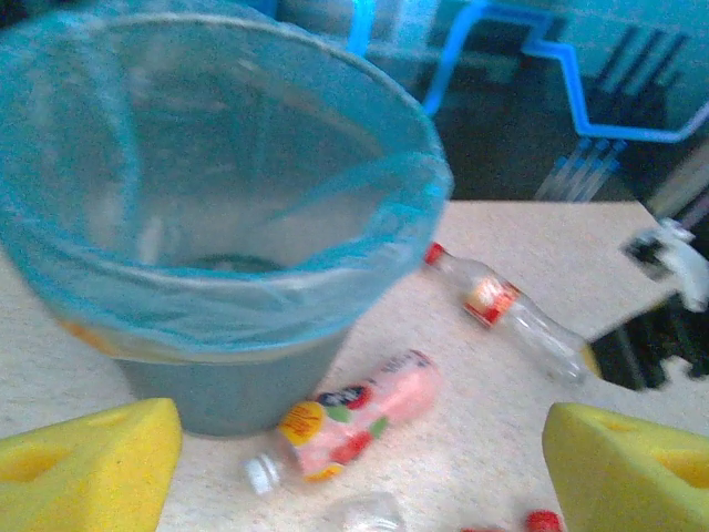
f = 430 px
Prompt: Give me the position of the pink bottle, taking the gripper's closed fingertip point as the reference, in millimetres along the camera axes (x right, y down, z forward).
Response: -25, 108, 275

